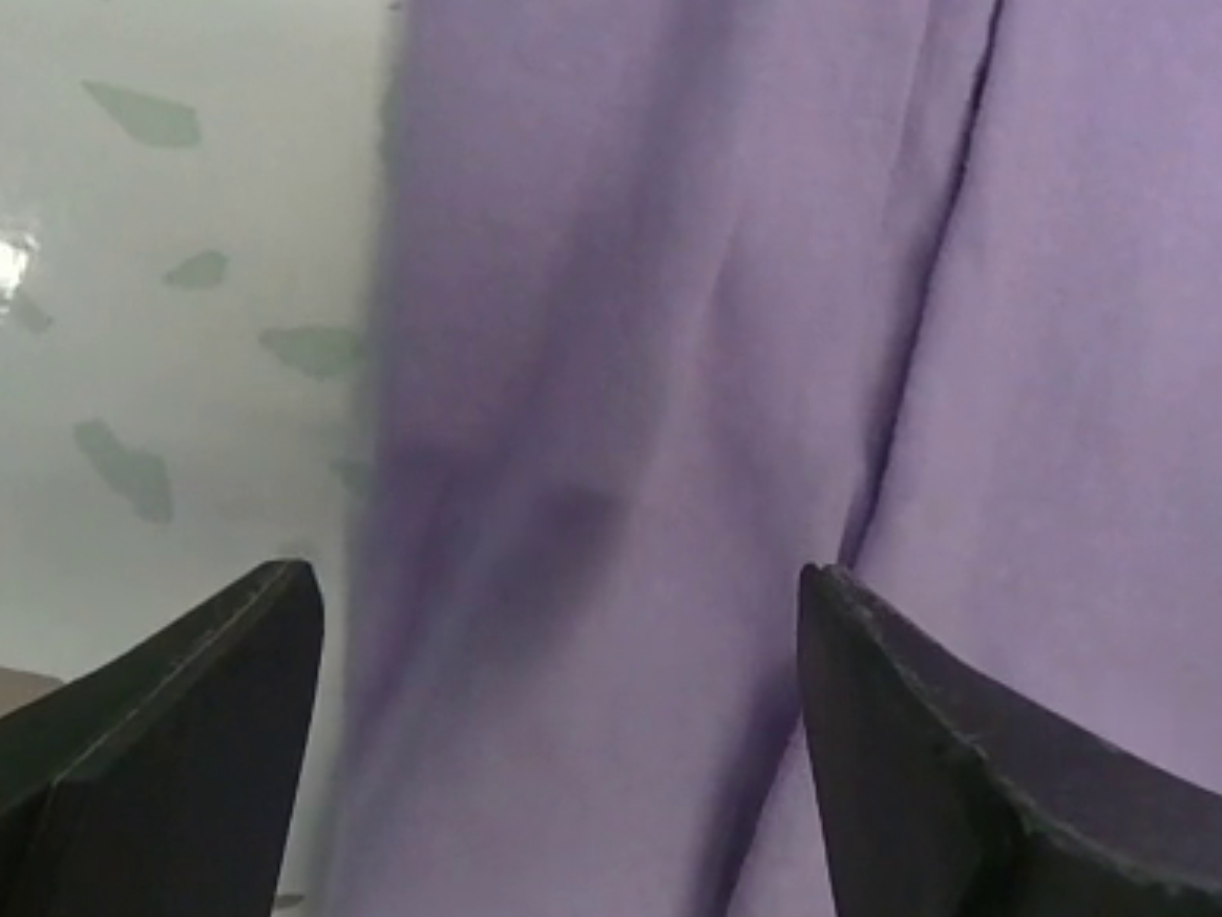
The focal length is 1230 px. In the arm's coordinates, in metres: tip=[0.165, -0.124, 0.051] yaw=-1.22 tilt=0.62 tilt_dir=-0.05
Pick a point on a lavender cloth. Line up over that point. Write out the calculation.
Lavender cloth: at (1003, 155)
Going straight down, the gripper lands at: (488, 472)
Gap right in the image ~ 0.086 m
Gap up in the image ~ 0.046 m
Image right, in the arm's axes = (cos(yaw), sin(yaw)) = (cos(-1.22), sin(-1.22)) = (0.344, -0.939)
Image up, in the arm's axes = (-sin(yaw), cos(yaw)) = (0.939, 0.344)
Move = gap right * image right + gap up * image up = 0.086 * (0.344, -0.939) + 0.046 * (0.939, 0.344) = (0.073, -0.065) m
New position = tip + move = (0.165, -0.124) + (0.073, -0.065) = (0.238, -0.189) m
Length of the move = sqrt(0.073**2 + (-0.065)**2) = 0.098 m
Lined up before moving (within 0.02 m)? 0.098 >= 0.02, so no
